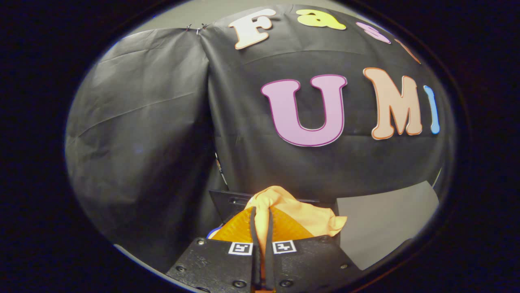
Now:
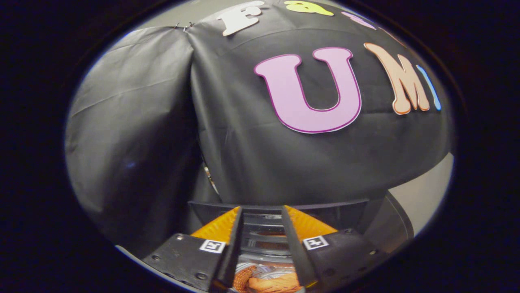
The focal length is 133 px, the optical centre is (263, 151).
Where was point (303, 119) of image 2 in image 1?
[295, 134]
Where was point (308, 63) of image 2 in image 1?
[305, 89]
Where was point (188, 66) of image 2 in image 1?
[205, 78]
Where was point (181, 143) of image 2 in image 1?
[201, 146]
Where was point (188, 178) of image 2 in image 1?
[204, 172]
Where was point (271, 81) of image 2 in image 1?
[273, 102]
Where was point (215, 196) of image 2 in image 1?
[224, 186]
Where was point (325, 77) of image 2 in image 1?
[317, 103]
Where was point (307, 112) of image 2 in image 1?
[298, 130]
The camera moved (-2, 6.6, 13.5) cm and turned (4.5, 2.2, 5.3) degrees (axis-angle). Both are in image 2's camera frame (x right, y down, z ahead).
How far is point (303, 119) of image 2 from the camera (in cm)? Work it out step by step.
Same point in image 1: (295, 134)
Lens distortion: too large to triangulate
Estimated depth ≈ 37.5 cm
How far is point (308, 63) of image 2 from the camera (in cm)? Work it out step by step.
Same point in image 1: (305, 89)
Lens distortion: too large to triangulate
Estimated depth ≈ 28.9 cm
